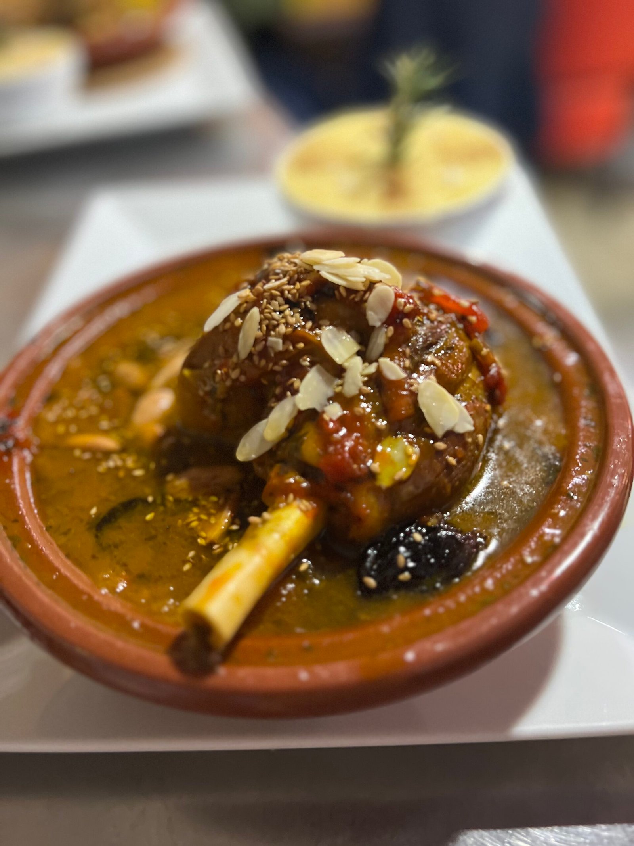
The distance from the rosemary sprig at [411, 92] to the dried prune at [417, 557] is 305 millimetres.
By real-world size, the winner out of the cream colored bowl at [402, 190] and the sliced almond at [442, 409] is the cream colored bowl.
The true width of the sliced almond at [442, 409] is 11 millimetres.
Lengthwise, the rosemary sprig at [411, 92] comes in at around 63 millimetres.
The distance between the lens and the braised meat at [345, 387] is 298 millimetres.
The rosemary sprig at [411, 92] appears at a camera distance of 516 millimetres.
